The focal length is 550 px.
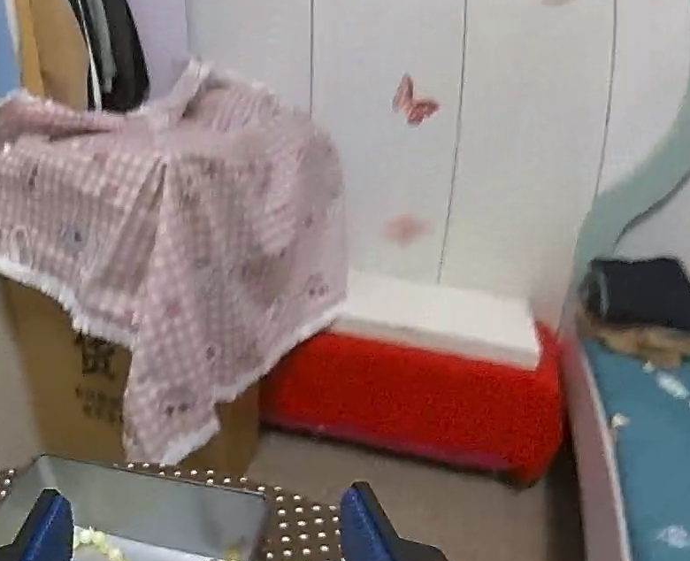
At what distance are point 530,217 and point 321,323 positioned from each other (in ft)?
2.15

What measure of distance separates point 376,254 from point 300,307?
0.40 m

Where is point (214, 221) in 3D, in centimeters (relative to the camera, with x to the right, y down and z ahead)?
(-21.8, -10.2, 91.2)

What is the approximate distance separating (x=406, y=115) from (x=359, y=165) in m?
0.20

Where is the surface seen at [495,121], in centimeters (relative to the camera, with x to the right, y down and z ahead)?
(41.4, -42.2, 138.0)

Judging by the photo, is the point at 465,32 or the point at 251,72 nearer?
the point at 465,32

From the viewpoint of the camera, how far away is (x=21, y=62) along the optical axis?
967mm

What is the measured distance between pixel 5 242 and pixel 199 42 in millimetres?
845

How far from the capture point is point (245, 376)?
1.06 m

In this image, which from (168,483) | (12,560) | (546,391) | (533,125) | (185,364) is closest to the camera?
(12,560)

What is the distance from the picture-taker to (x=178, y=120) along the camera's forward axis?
1.35m

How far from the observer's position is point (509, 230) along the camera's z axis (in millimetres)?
1481

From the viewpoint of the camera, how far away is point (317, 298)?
1.32 metres

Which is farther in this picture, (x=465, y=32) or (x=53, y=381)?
(x=465, y=32)

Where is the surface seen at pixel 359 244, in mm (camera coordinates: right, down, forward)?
(44, -103, 1585)

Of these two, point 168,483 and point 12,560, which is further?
point 168,483

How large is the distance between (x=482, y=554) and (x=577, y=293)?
2.367ft

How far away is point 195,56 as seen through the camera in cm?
144.1

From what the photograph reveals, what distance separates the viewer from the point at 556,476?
4.660ft

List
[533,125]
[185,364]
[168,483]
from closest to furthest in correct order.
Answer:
1. [168,483]
2. [185,364]
3. [533,125]

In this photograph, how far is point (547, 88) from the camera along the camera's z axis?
1.31 m

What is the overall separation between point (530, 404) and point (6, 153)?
4.137ft

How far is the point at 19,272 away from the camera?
0.89 m
